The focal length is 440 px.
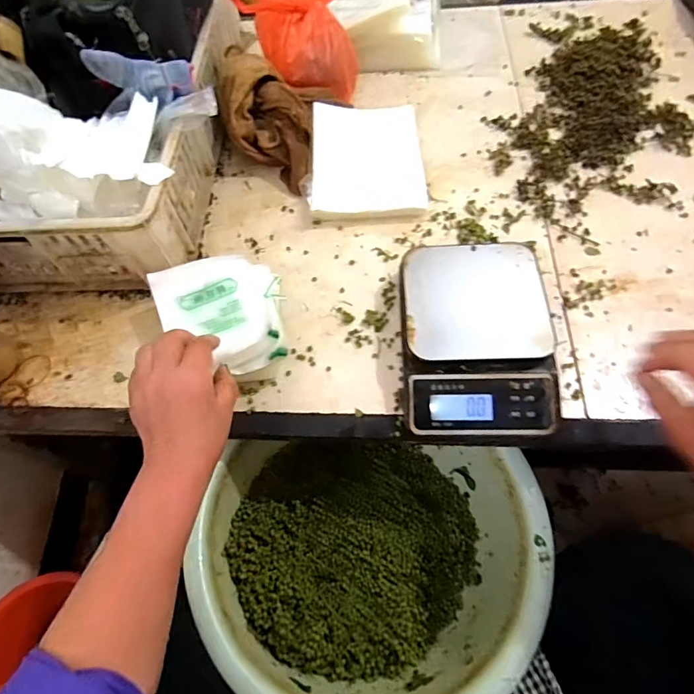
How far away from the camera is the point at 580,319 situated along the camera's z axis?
0.507 m

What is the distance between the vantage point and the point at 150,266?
1.764ft

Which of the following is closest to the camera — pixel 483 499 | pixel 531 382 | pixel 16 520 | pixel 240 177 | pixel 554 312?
pixel 531 382

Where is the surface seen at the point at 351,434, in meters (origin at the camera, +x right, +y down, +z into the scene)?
(0.005, 0.092, 0.466)

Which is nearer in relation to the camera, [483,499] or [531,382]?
[531,382]

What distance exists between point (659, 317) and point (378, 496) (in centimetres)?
39.7

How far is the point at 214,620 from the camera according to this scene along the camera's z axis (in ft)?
1.428

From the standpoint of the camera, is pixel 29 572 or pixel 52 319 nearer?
pixel 52 319

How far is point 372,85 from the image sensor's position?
73.6cm

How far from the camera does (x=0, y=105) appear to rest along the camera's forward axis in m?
0.452

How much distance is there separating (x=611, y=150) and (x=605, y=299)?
24.8 cm

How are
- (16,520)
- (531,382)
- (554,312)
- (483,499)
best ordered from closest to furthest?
1. (531,382)
2. (554,312)
3. (483,499)
4. (16,520)

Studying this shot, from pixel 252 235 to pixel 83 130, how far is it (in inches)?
8.53

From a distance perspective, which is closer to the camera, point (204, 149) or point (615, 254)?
point (615, 254)

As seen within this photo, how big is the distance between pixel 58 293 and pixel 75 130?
20.7cm

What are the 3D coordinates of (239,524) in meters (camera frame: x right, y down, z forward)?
(-0.129, 0.214, 0.533)

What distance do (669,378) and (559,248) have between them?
0.901ft

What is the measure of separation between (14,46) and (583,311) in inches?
28.28

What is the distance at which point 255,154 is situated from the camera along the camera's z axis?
2.081 ft

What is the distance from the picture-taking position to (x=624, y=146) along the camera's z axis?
61.8 cm

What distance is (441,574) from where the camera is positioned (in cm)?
55.8

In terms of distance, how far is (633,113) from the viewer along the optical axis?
25.45 inches

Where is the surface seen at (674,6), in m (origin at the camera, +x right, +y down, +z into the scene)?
(0.584, -0.607, 0.792)
